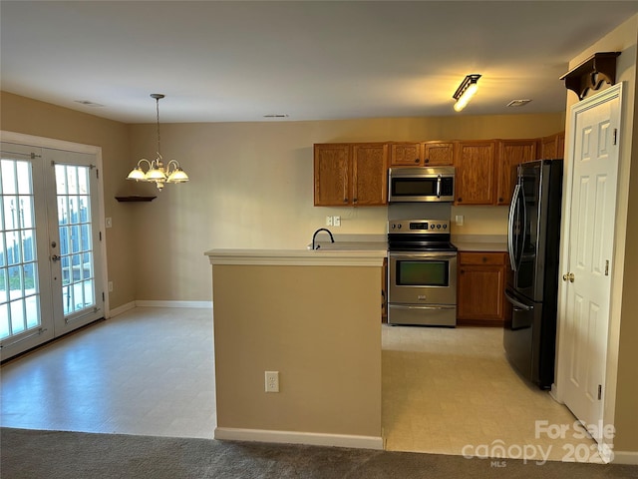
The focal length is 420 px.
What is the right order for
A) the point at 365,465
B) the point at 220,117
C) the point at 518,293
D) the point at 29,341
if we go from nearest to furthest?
the point at 365,465 → the point at 518,293 → the point at 29,341 → the point at 220,117

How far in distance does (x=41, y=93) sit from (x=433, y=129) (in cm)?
418

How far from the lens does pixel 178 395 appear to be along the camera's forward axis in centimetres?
320

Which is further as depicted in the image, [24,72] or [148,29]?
[24,72]

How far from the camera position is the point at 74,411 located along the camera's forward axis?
2.97 metres

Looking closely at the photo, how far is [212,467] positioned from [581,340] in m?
2.41

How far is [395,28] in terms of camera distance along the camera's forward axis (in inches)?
94.7

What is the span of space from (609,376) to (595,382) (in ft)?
0.58

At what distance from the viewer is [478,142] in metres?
4.91

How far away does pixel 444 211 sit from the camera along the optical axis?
5.31 m

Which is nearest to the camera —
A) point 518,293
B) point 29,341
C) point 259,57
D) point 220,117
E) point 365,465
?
point 365,465

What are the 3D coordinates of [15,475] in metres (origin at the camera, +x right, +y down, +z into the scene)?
(-1.65, 1.28, 2.30)

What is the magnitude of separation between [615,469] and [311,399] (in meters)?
1.71

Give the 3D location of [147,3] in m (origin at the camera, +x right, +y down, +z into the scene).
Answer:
(-0.85, -1.16, 2.09)

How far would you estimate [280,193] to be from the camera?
557 cm

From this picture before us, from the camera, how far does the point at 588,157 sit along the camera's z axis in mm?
2674

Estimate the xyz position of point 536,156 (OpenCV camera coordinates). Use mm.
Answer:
(2479, -947, 4820)

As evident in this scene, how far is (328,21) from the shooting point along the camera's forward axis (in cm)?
231

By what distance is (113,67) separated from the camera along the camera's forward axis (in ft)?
10.2

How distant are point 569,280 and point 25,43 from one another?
3.84 m

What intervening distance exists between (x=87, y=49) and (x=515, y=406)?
377 cm

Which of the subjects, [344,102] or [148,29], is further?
[344,102]

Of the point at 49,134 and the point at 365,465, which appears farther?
the point at 49,134
